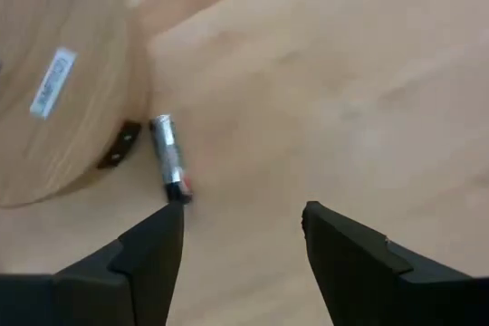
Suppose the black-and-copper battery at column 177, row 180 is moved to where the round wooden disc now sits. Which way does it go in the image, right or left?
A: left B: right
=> A
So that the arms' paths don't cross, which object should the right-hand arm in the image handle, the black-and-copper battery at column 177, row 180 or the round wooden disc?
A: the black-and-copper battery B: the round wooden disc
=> A
